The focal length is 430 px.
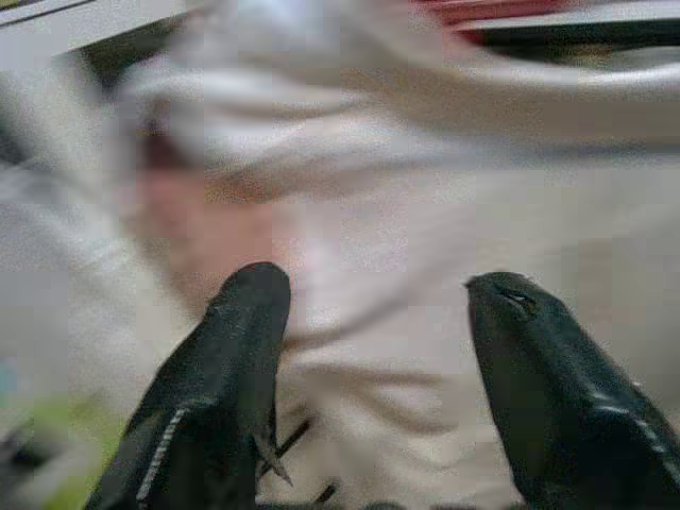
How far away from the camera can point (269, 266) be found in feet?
0.326

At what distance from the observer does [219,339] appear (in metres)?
0.069

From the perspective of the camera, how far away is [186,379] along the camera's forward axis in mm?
63

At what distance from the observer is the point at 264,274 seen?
0.305 ft

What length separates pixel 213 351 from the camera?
6.7 centimetres

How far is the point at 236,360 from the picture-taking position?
0.213 ft

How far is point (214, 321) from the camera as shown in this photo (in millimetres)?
74

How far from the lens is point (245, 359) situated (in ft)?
0.218
